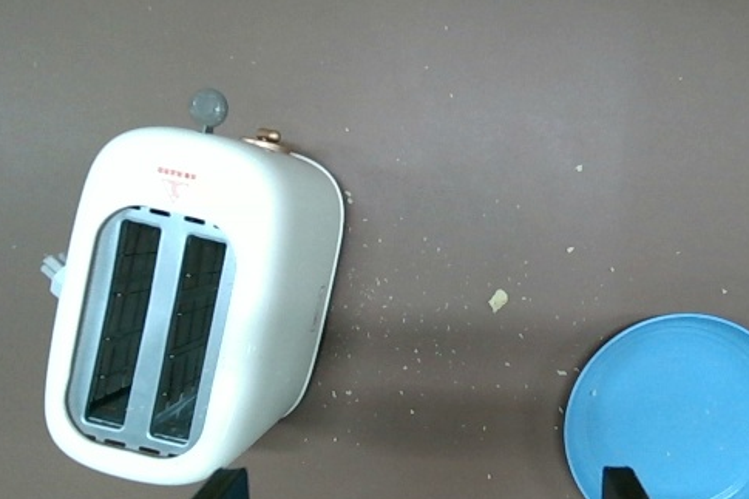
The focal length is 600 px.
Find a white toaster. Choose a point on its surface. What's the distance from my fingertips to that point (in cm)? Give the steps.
Where the fingertips would meet: pixel (427, 479), depth ≈ 16.4 cm
White toaster: pixel (193, 292), depth ≈ 37.5 cm
Ahead = object depth - fingertip depth = 37.5 - 16.4 = 21.1 cm
Right of the fingertips ≈ -16.1 cm
Down from the fingertips ≈ -3.8 cm
Total distance = √(ahead² + right² + down²) = √(21.1² + (-16.1)² + (-3.8)²) = 26.8 cm
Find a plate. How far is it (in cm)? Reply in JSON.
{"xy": [684, 400], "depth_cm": 51.3}
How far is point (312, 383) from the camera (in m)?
0.525
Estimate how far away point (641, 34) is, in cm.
49.8
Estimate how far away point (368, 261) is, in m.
0.516
